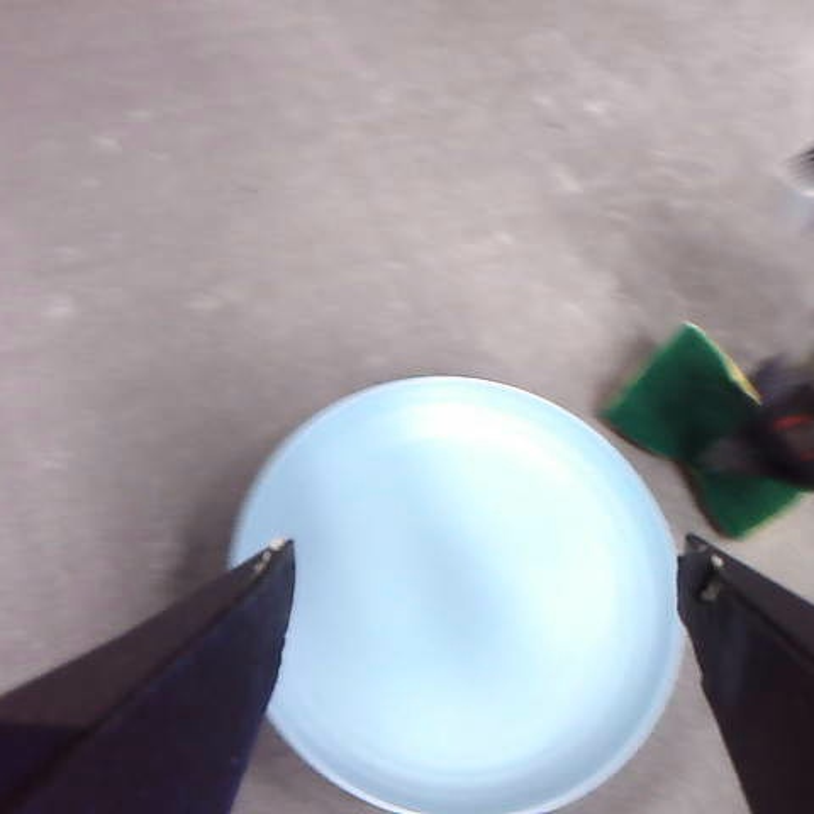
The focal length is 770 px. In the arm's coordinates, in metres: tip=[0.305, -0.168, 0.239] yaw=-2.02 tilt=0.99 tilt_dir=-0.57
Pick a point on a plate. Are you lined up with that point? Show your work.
Plate: pixel (460, 585)
Spot straight below the gripper: (397, 787)
Gap right in the picture: about 0.025 m
Gap up in the picture: about 0.089 m
Picture right, in the arm's axes = (cos(yaw), sin(yaw)) = (cos(-2.02), sin(-2.02)) = (-0.434, -0.901)
Picture up, in the arm's axes = (-sin(yaw), cos(yaw)) = (0.901, -0.434)
Move = gap right * picture right + gap up * picture up = 0.025 * (-0.434, -0.901) + 0.089 * (0.901, -0.434) = (0.069, -0.061) m
Target = tip + move = (0.305, -0.168) + (0.069, -0.061) = (0.374, -0.229) m
Distance to move = sqrt(0.069^2 + (-0.061)^2) = 0.092 m
Lined up (within 0.02 m)? 0.092 >= 0.02, so no
